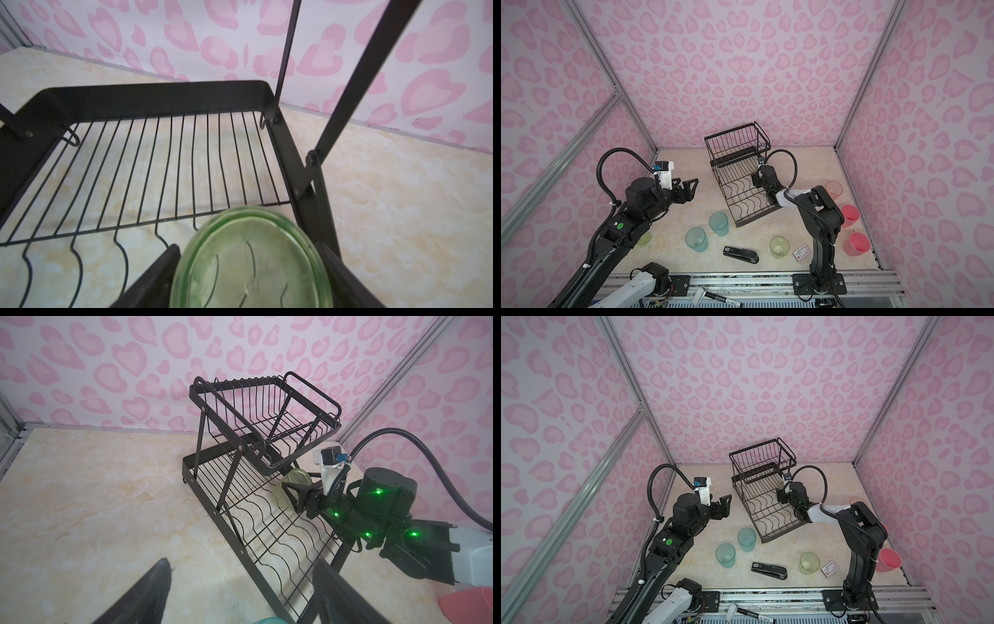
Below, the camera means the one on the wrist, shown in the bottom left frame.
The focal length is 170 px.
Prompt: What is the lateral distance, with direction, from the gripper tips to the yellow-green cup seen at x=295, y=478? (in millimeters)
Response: right: 143

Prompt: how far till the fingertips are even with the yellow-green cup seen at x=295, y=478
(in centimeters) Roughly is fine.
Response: 33

